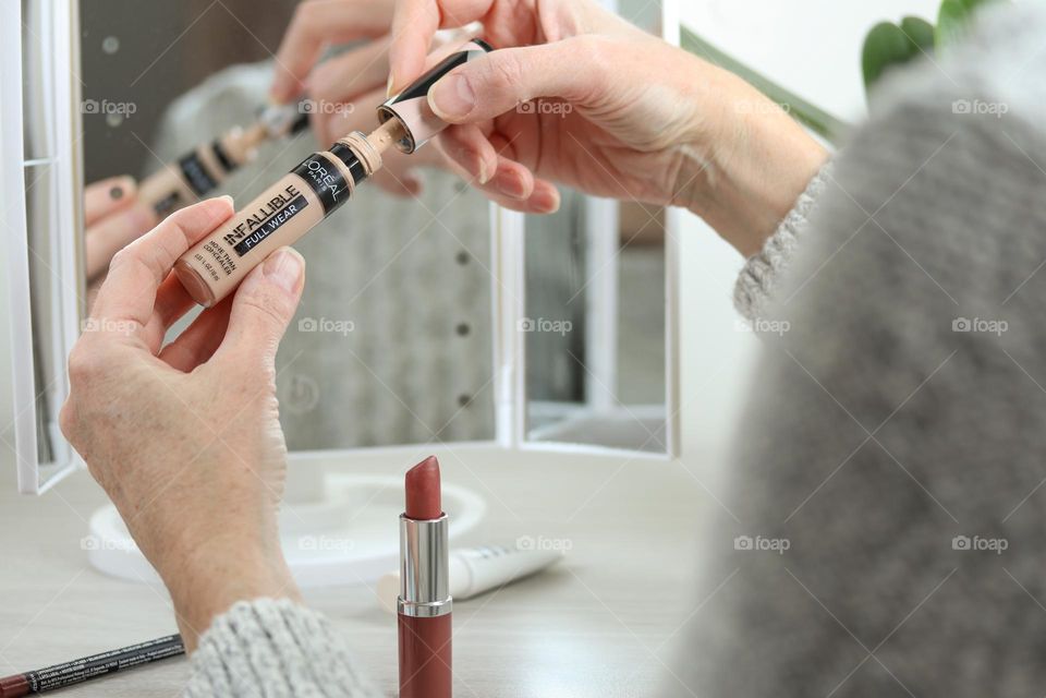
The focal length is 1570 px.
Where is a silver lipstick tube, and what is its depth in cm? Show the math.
Location: (424, 568)
Edges: (423, 521), (425, 617)
Size in the image = sqrt((425 - 423)^2 + (617 - 521)^2) = 96 px
Physical size ≈ 2.9 cm
Distance from the camera = focal length * physical size / size in the image = 1570 * 2.9 / 96 = 47.4 cm
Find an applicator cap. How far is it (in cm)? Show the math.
Location: (418, 99)
Edges: (396, 145), (474, 39)
Size in the image = sqrt((474 - 396)^2 + (145 - 39)^2) = 132 px
Physical size ≈ 4.3 cm
Distance from the camera = focal length * physical size / size in the image = 1570 * 4.3 / 132 = 51.1 cm
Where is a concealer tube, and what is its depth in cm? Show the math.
Location: (312, 191)
Edges: (185, 289), (488, 49)
Size in the image = sqrt((488 - 185)^2 + (289 - 49)^2) = 387 px
Physical size ≈ 11.8 cm
Distance from the camera = focal length * physical size / size in the image = 1570 * 11.8 / 387 = 47.9 cm
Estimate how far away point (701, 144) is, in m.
0.580
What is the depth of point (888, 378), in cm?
30.1
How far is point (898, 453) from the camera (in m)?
0.302
